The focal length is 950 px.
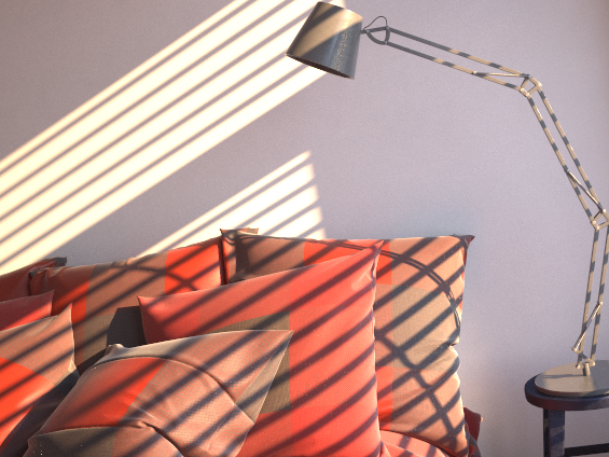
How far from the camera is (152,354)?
2.38 m

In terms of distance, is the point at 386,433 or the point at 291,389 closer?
the point at 291,389

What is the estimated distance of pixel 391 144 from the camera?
302 centimetres

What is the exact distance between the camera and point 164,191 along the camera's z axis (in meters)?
3.20

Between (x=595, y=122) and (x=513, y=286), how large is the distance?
22.1 inches

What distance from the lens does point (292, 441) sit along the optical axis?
91.2 inches

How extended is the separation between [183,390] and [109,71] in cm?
134

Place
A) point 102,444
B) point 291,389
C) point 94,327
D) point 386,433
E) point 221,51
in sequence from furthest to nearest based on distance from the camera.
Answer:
point 221,51 → point 94,327 → point 386,433 → point 291,389 → point 102,444

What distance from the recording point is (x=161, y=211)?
321 centimetres

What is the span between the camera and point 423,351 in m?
2.64

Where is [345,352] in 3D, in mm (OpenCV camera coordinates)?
(104, 316, 2420)

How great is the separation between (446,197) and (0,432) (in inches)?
58.6

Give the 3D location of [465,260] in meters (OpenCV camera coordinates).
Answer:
(0.49, 0.10, 2.91)

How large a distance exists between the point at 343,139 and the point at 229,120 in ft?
1.26

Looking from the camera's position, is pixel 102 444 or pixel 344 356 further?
pixel 344 356

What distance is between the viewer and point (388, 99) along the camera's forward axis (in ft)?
9.86

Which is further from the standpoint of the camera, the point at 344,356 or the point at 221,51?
the point at 221,51

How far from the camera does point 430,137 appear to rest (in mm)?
2996

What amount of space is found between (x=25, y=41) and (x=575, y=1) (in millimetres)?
1789

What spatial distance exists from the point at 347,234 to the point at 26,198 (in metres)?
1.13

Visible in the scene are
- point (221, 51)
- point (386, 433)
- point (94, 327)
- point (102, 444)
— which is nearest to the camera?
point (102, 444)

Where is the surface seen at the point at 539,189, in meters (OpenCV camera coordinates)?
(0.73, -0.12, 2.95)

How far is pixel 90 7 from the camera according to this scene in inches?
125
